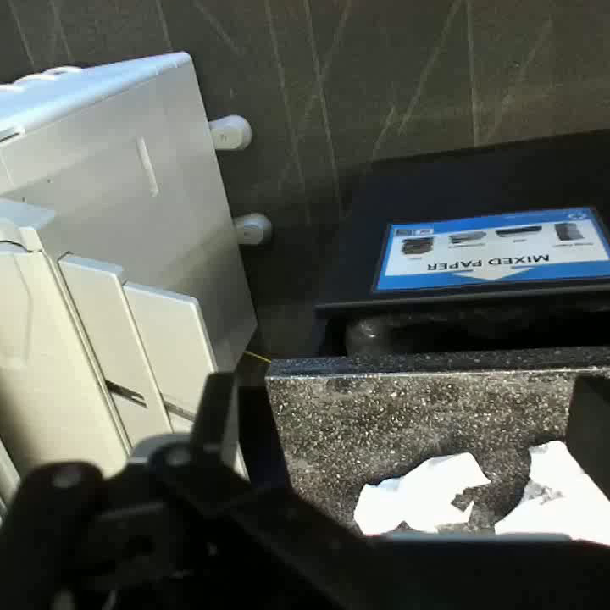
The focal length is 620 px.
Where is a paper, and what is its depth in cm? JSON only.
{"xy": [421, 494], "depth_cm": 64.4}
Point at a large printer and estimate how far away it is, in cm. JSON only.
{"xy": [81, 211], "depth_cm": 92.9}
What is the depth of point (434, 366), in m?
0.595
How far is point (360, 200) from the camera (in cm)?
111.5
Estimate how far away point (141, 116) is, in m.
1.105
